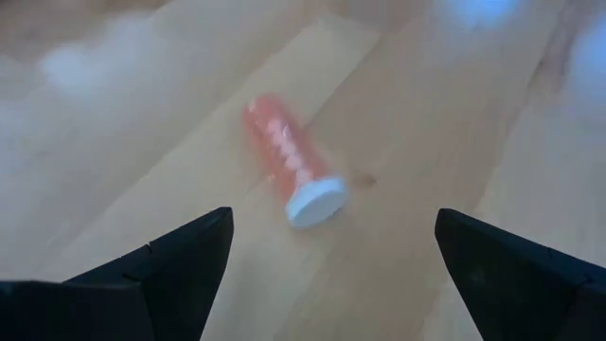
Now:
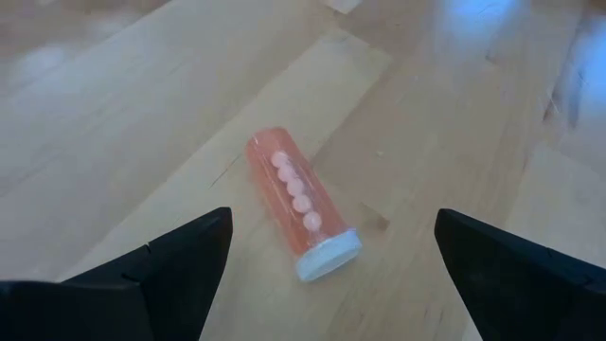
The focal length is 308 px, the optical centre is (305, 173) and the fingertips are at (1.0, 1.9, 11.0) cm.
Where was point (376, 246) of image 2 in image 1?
[364, 199]
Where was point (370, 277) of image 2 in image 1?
[359, 228]
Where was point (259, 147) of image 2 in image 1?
[256, 116]
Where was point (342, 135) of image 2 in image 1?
[334, 104]
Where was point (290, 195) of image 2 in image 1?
[283, 156]
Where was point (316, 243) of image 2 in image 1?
[301, 186]
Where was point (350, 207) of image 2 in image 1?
[340, 166]
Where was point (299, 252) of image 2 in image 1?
[288, 196]
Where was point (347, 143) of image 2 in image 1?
[338, 110]
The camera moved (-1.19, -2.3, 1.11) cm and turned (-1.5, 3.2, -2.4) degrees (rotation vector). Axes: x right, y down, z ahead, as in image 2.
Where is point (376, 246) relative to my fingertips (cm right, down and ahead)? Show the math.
Same point in image 1: (364, 199)
Lens distortion: small
With the camera's turn undone = (364, 199) rotated by (1.5, -3.2, 2.4) degrees = (345, 193)
Shift in y = 193 − 246 = -53 px
Pixels from centre = 193 − 173 = 20 px
Depth = (focal length × move down − pixels from centre × move ahead) ÷ shift = (308 × (-2.3) − 20 × 1.11) ÷ (-53) = (-708.4 − 22.2) ÷ (-53) = -730.6 ÷ (-53) = 13.8 cm
Right of the camera = (x − centre x) × depth ÷ focal length = (376 − 305) × 13.8 ÷ 308 = 3.2 cm
Down from the camera = (y − centre y) × depth ÷ focal length = (246 − 173) × 13.8 ÷ 308 = 3.3 cm
From the fingertips = (right, down, depth) − fingertips = (3.2, 3.3, 13.8) − (1.0, 1.9, 11.0) = (2.2, 1.4, 2.8) cm
Would the fingertips close on that exact spot? no
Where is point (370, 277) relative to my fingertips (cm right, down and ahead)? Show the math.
Same point in image 1: (359, 228)
Lens distortion: small
With the camera's turn undone = (359, 228) rotated by (1.5, -3.2, 2.4) degrees = (339, 221)
Shift in y = 221 − 277 = -56 px
Pixels from centre = 221 − 173 = 48 px
Depth = (focal length × move down − pixels from centre × move ahead) ÷ shift = (308 × (-2.3) − 48 × 1.11) ÷ (-56) = (-708.4 − 53.28) ÷ (-56) = -761.68 ÷ (-56) = 13.6 cm
Right of the camera = (x − centre x) × depth ÷ focal length = (370 − 305) × 13.6 ÷ 308 = 2.9 cm
Down from the camera = (y − centre y) × depth ÷ focal length = (277 − 173) × 13.6 ÷ 308 = 4.6 cm
From the fingertips = (right, down, depth) − fingertips = (2.9, 4.6, 13.6) − (1.0, 1.9, 11.0) = (1.9, 2.7, 2.6) cm
Would the fingertips close on that exact spot? no
